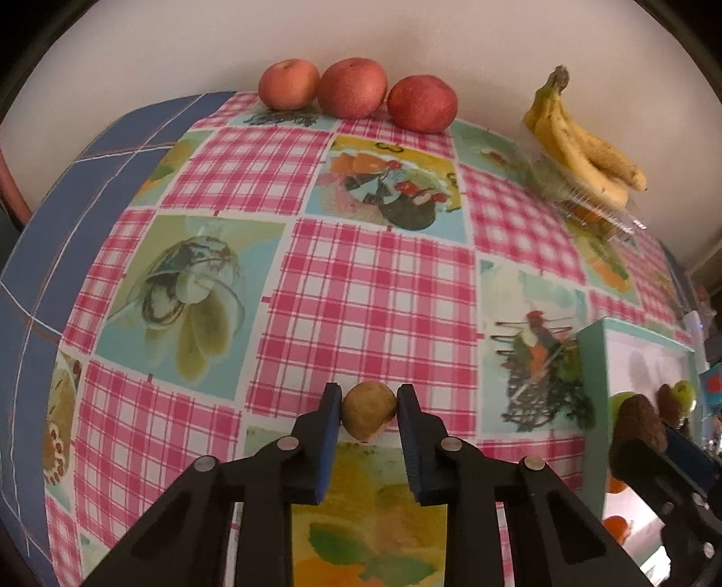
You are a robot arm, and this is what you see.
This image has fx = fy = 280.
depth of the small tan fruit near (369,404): 4.5 inches.
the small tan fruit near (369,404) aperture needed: 0.9 inches.
